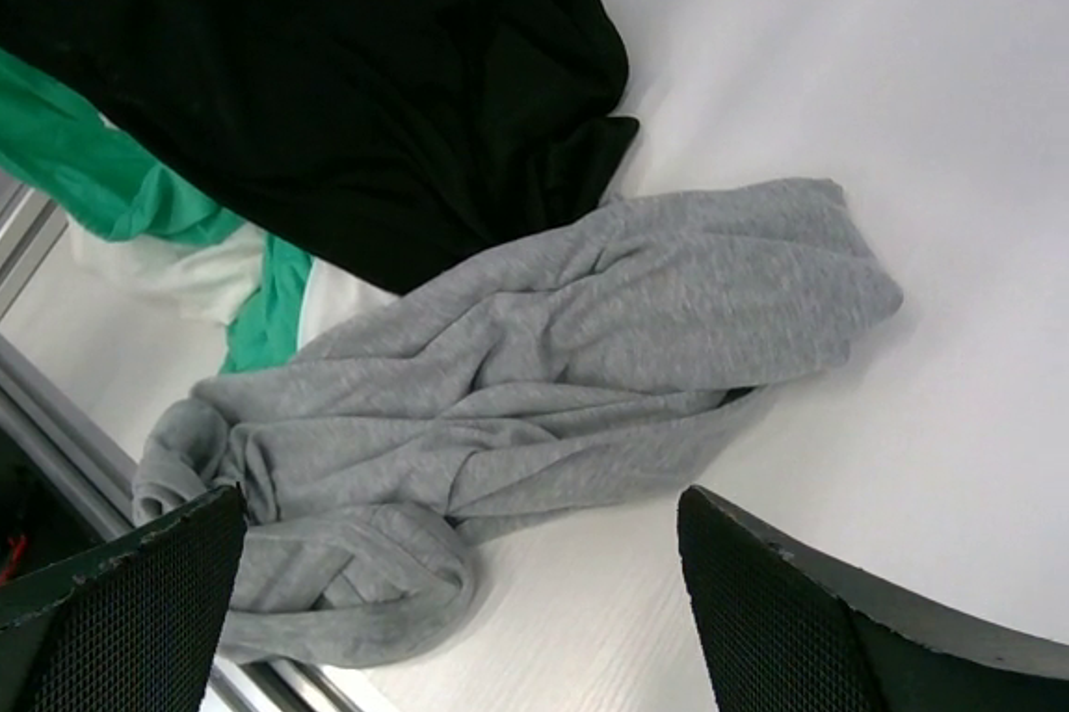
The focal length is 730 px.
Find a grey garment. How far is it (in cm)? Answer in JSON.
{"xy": [571, 372], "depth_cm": 35.6}
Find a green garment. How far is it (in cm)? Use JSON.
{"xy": [34, 127], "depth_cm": 42.4}
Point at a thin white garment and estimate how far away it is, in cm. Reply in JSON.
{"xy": [207, 281], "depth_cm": 45.2}
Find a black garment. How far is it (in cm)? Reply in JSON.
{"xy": [396, 105], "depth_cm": 36.1}
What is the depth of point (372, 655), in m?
0.361
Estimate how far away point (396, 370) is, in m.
0.376
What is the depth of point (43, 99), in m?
0.426
